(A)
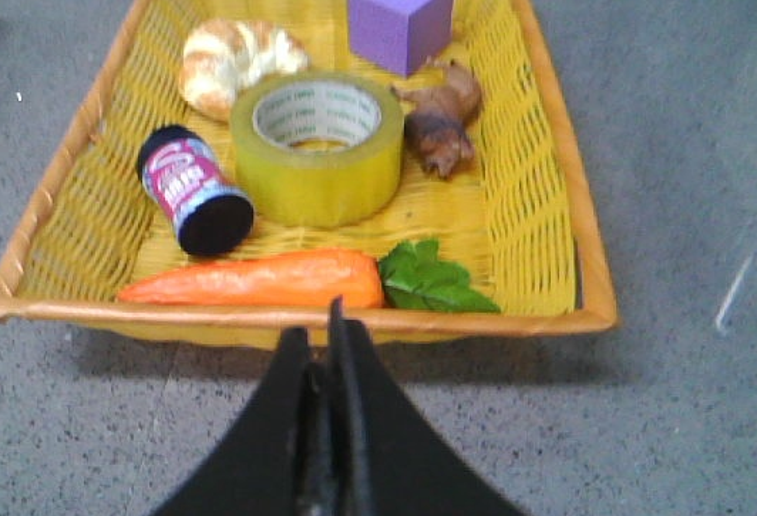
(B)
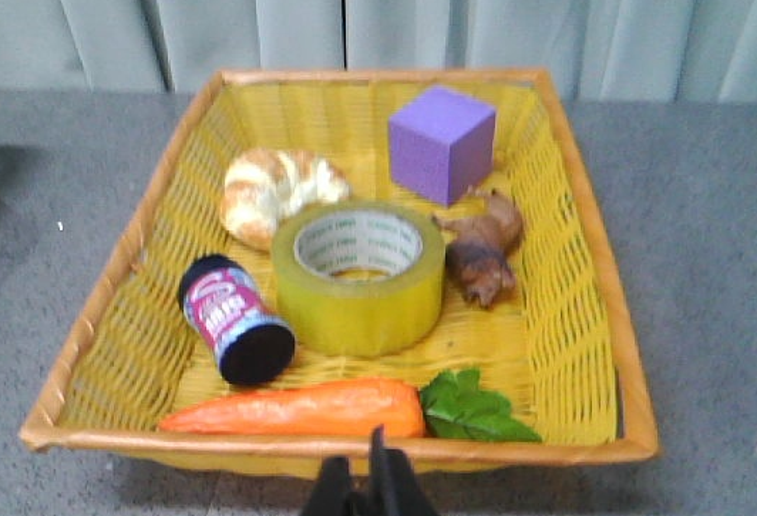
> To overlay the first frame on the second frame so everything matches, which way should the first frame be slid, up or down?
Down.
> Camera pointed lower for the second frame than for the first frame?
No.
